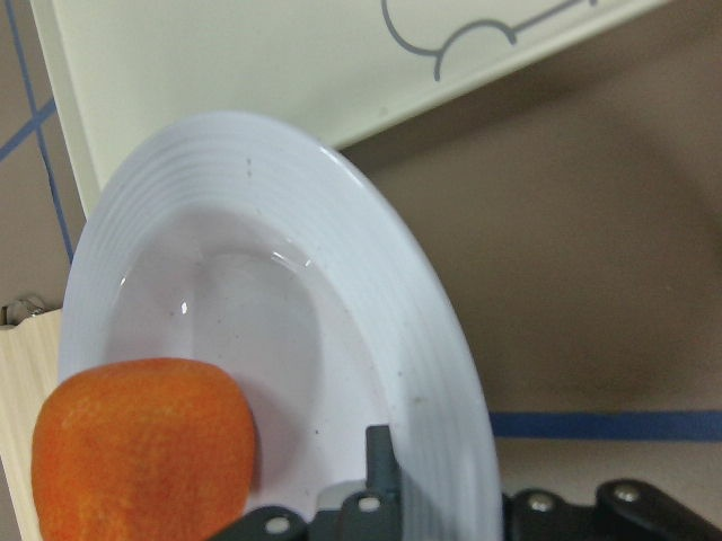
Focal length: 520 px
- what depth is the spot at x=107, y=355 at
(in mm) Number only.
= 222
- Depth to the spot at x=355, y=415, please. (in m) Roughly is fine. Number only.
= 0.17
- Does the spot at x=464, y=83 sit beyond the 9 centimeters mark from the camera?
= Yes
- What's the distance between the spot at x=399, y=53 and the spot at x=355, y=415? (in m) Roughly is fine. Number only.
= 0.14
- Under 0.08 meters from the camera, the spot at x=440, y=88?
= No
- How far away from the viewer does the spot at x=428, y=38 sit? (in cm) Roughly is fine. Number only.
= 19
